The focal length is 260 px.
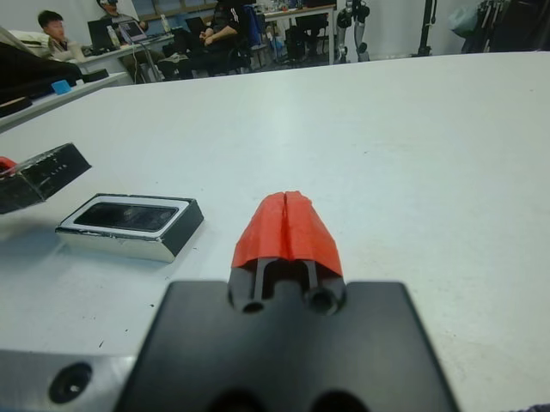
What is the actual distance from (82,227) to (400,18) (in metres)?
2.872

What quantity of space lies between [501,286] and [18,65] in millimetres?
1137

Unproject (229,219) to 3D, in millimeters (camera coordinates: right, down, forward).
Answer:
(-43, -2, 203)

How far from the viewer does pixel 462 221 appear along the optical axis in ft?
0.528

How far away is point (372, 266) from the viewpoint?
0.479 ft

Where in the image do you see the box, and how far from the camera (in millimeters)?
(111, 245), 187 millimeters

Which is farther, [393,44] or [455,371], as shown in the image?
[393,44]

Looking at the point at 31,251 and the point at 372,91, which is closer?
the point at 31,251

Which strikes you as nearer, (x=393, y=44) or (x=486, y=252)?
(x=486, y=252)

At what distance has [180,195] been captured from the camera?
244 millimetres

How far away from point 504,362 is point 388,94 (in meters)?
0.334

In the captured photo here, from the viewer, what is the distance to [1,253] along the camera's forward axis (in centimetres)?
21.8

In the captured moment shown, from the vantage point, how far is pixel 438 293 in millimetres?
129

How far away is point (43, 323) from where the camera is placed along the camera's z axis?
6.14 inches

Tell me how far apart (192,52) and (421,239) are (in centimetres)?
200.6

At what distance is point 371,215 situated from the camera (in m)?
0.178

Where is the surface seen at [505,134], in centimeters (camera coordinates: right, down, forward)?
(20.0, -7.9, 22.8)

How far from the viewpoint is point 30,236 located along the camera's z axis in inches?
9.12
